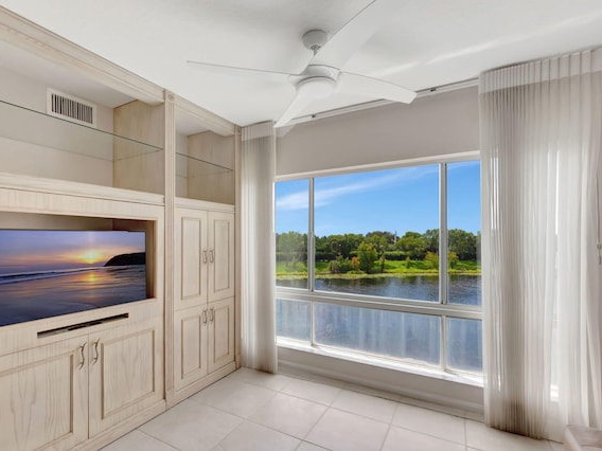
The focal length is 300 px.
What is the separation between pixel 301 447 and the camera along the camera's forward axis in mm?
2023

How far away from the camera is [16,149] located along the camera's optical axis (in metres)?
1.98

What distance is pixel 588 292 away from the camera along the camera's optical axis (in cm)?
200

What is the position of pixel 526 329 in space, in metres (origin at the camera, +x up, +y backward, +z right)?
(-0.73, -2.16, 1.57)

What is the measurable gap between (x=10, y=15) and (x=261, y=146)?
6.61 ft

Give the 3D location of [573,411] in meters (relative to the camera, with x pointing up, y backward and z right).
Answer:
(-1.23, -2.05, 1.80)

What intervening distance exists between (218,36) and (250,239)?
1948 millimetres

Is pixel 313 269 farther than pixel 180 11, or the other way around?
pixel 313 269

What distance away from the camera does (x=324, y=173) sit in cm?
312

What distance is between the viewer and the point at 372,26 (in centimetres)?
128

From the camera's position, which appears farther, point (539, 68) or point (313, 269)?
point (313, 269)

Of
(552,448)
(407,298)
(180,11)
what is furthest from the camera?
(407,298)

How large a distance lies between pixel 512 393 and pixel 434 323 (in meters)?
0.70

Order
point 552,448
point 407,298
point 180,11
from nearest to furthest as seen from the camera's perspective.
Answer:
point 180,11 → point 552,448 → point 407,298

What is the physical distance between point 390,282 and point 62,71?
10.2 feet

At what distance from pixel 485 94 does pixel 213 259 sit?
270 cm

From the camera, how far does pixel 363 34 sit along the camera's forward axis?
1.34m

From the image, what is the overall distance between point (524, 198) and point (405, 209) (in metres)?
0.91

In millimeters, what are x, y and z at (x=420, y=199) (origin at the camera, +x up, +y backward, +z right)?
(240, -2814, 1097)

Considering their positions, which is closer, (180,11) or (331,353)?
(180,11)

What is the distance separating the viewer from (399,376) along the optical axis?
2.72m

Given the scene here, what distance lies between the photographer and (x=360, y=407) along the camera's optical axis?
2508mm

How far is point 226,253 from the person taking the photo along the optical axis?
314 cm
